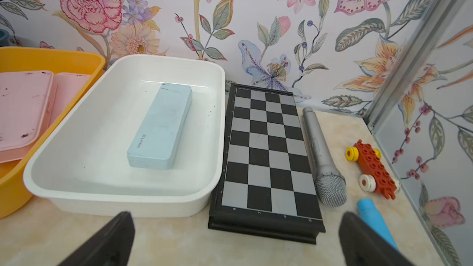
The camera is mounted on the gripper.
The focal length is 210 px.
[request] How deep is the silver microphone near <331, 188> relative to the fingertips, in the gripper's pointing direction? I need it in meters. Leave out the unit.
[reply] 0.184
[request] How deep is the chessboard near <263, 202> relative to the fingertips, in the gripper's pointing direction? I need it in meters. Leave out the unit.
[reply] 0.157
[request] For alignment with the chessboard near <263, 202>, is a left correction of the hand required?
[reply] No
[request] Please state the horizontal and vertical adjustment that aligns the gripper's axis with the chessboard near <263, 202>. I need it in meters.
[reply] right: 0.037 / down: 0.166
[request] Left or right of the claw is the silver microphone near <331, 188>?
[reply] right
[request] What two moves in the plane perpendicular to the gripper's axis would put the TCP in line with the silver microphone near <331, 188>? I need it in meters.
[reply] right: 0.146 / down: 0.168
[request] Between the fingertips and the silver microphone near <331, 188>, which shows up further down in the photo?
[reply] The fingertips
